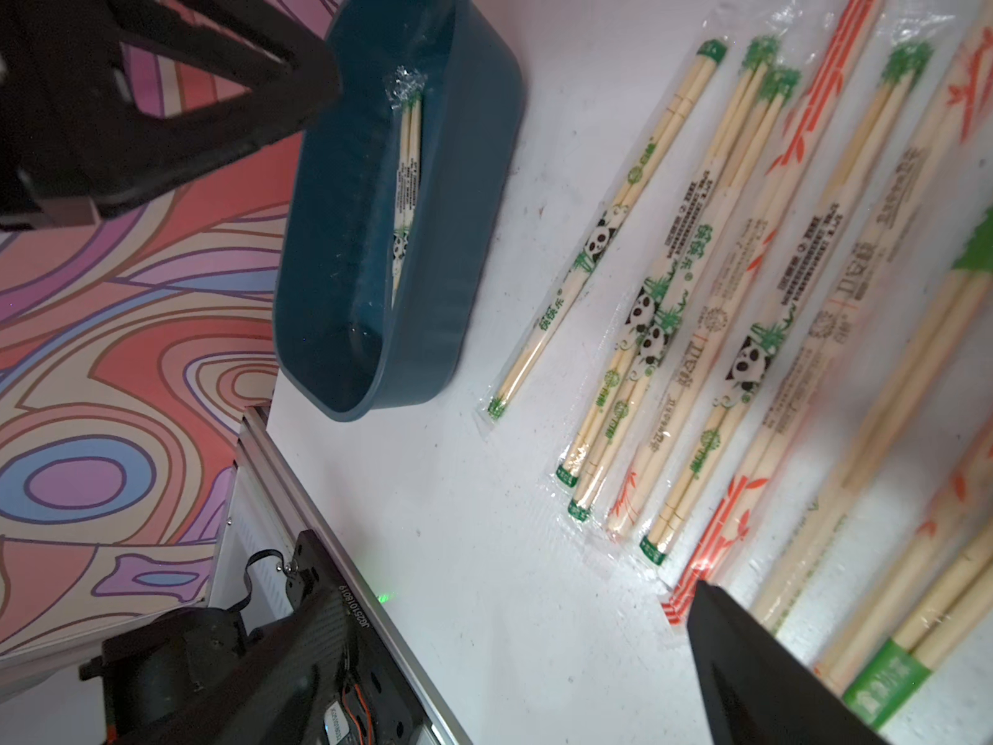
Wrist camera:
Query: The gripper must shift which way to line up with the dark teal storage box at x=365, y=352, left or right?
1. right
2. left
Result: 2
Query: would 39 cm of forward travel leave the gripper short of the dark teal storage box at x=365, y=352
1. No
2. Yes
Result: 1
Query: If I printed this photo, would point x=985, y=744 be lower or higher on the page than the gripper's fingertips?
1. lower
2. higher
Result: 1
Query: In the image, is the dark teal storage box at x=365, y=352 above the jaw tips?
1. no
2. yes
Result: 2
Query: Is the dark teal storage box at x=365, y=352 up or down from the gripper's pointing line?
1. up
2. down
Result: 2
